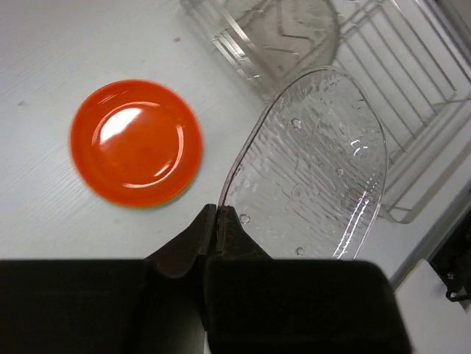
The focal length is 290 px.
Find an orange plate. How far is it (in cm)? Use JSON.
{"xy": [136, 144], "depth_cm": 35.6}
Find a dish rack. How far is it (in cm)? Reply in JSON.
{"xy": [396, 47], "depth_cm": 47.4}
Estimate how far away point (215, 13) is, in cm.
40.0
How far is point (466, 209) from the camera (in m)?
0.498
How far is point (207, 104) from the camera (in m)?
0.393
